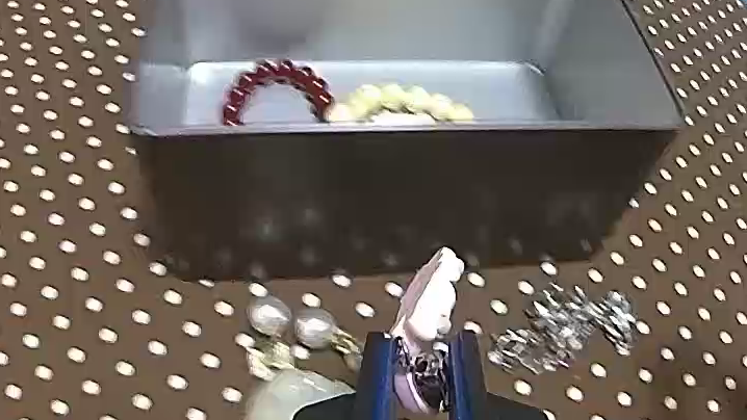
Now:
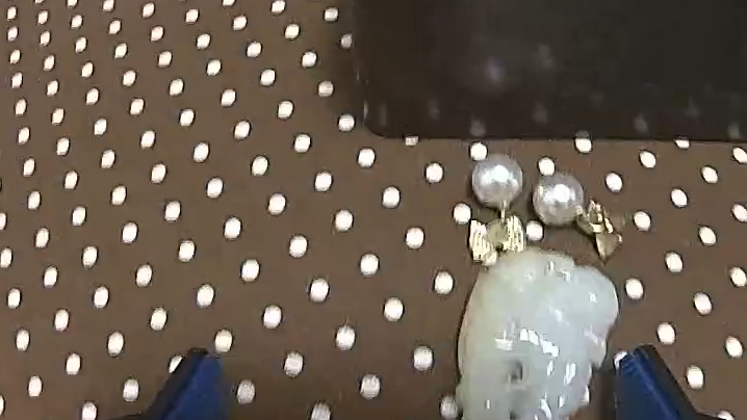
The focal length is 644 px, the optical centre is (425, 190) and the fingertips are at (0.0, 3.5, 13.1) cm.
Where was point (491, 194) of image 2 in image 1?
[264, 326]
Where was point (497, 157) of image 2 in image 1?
[269, 297]
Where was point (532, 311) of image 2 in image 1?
[291, 415]
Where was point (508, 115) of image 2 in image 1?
[283, 259]
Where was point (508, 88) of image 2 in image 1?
[281, 240]
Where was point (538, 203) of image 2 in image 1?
[300, 332]
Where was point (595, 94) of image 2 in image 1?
[356, 238]
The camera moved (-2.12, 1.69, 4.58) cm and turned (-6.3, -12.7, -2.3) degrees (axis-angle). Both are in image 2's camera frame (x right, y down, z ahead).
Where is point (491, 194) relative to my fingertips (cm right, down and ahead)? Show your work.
Same point in image 1: (264, 326)
Lens distortion: too large to triangulate
Estimated depth ≈ 14.1 cm
Right of the camera = (x - centre x) × depth / focal length = (491 - 425) × 14.1 / 644 = 1.4 cm
Down from the camera = (y - centre y) × depth / focal length = (194 - 190) × 14.1 / 644 = 0.1 cm
From the fingertips = (right, down, depth) - fingertips = (1.4, 0.1, 14.1) - (0.0, 3.5, 13.1) = (1.4, -3.4, 1.0) cm
Between the fingers? no
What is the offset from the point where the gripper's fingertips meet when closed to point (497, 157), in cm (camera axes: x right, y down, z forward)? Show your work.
Same point in image 1: (269, 297)
Lens distortion: too large to triangulate
Estimated depth ≈ 14.2 cm
Right of the camera = (x - centre x) × depth / focal length = (497 - 425) × 14.2 / 644 = 1.6 cm
Down from the camera = (y - centre y) × depth / focal length = (157 - 190) × 14.2 / 644 = -0.7 cm
From the fingertips = (right, down, depth) - fingertips = (1.6, -0.7, 14.2) - (0.0, 3.5, 13.1) = (1.6, -4.2, 1.1) cm
Between the fingers? no
